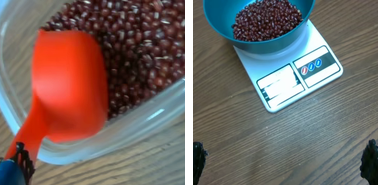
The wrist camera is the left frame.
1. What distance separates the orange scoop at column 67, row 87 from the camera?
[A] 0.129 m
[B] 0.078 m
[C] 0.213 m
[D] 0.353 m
[A]
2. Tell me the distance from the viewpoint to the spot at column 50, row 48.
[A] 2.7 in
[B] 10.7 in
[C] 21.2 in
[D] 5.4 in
[D]
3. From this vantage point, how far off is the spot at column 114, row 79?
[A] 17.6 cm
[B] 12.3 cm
[A]
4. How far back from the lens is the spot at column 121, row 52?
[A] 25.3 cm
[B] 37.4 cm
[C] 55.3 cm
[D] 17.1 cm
[D]
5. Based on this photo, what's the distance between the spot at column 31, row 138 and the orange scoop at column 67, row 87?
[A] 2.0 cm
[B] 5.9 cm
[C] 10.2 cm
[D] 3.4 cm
[D]
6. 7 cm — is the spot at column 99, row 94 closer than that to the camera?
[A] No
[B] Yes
[A]
